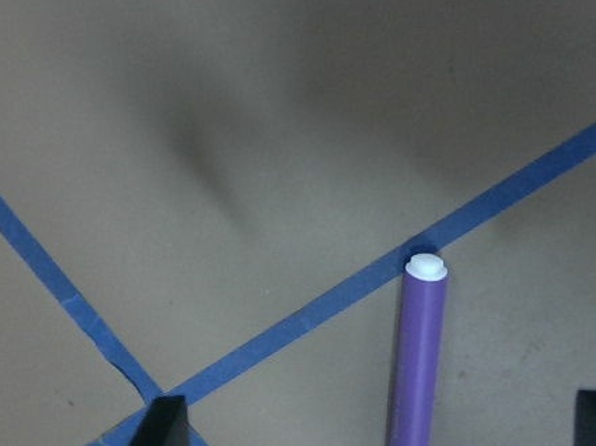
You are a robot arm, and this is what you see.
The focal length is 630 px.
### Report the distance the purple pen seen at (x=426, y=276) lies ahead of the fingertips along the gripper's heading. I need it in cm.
6.9

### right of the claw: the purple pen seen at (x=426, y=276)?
yes

